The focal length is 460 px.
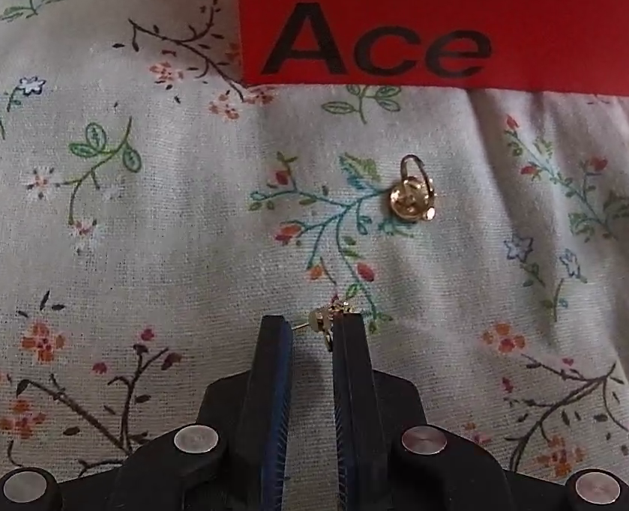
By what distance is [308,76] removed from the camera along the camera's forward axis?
0.169 metres

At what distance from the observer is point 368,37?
0.155 metres

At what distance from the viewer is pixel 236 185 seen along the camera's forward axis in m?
0.151

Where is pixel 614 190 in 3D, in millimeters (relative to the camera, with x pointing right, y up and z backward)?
(99, 19, -162)

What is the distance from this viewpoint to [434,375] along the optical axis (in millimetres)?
131

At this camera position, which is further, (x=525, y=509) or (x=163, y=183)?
(x=163, y=183)

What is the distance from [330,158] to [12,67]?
109mm

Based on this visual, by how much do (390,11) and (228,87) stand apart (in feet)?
0.185

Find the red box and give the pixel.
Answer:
[498,29]

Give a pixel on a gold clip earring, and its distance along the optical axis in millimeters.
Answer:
(414, 195), 155 millimeters

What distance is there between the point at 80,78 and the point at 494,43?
13.1 centimetres

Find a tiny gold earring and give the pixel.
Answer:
(326, 316)

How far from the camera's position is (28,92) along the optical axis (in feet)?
0.490

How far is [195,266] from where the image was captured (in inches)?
5.49

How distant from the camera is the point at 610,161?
166 millimetres

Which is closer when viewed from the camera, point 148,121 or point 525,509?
point 525,509

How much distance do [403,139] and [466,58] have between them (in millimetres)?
35

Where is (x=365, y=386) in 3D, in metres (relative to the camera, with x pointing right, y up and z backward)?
(0.009, -0.023, -0.096)

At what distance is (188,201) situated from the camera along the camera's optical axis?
14.7cm

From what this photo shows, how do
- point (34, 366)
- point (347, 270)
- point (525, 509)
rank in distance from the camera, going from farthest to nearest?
point (347, 270)
point (34, 366)
point (525, 509)
